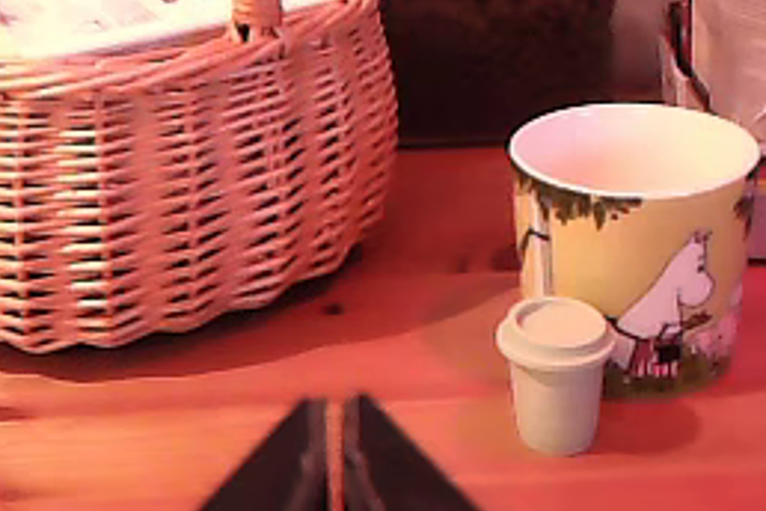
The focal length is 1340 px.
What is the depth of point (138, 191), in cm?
46.6
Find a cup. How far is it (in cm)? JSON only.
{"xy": [633, 203], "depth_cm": 40.7}
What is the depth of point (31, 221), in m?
0.469
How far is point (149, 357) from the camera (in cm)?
49.6
